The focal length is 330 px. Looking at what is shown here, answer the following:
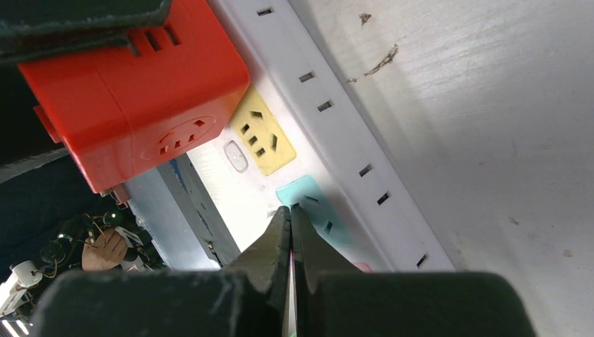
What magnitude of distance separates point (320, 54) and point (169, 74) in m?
0.059

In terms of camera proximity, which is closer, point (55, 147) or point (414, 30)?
point (414, 30)

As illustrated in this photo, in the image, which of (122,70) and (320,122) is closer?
(122,70)

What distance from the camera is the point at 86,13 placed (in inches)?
3.38

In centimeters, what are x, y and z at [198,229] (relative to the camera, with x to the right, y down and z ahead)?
(-12.1, 7.6, 40.6)

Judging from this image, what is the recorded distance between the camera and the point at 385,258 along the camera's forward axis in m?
0.123

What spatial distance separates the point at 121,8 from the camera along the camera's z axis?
0.091 meters

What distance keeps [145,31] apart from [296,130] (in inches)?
2.27

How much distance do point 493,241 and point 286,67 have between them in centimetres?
9.8

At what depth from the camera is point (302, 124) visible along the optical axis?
120 mm

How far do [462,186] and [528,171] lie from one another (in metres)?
0.022

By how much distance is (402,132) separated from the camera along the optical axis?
12.4cm

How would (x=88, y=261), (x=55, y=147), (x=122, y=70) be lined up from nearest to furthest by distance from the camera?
(x=122, y=70) < (x=55, y=147) < (x=88, y=261)

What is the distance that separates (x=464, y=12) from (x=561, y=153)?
0.155 ft

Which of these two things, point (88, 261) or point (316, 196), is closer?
point (316, 196)

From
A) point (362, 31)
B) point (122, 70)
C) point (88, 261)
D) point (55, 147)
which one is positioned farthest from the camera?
point (88, 261)

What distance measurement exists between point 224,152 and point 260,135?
0.039m

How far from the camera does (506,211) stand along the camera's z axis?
4.33 inches

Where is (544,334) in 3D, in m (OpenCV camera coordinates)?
(0.093, 0.062, 0.122)

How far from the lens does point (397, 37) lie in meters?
0.108

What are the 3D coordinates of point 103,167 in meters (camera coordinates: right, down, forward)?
(-0.062, 0.000, 0.105)

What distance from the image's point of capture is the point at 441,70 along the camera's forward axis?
0.103 meters

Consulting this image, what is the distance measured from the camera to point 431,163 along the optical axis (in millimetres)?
122
